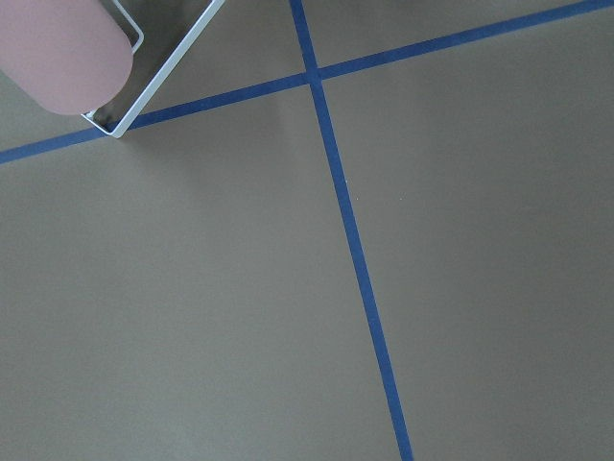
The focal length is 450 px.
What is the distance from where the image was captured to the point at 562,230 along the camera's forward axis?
1.188 feet

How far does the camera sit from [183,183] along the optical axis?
37.0cm

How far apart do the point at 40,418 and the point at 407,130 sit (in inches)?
15.40

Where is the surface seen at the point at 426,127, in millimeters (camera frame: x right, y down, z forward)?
(97, -86, 363)

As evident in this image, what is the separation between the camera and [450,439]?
36.9 cm

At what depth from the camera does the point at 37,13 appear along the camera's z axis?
24.3 centimetres

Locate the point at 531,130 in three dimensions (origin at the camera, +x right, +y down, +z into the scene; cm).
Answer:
(18.2, -8.3, 36.1)

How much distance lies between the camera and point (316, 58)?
365 millimetres

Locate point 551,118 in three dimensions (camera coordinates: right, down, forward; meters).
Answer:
(0.197, -0.093, 0.360)

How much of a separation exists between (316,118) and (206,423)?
0.269 metres

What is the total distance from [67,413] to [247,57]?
1.097 ft

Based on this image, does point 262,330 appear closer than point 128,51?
No

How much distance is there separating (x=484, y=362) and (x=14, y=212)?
41.0cm

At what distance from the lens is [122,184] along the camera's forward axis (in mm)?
371

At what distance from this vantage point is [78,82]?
284 millimetres

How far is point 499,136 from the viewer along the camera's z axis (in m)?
0.362

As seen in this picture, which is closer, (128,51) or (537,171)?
(128,51)

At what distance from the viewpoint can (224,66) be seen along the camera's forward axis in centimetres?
36.6

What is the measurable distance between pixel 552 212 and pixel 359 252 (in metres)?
0.159

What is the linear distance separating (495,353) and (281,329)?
177 millimetres

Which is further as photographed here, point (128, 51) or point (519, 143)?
point (519, 143)
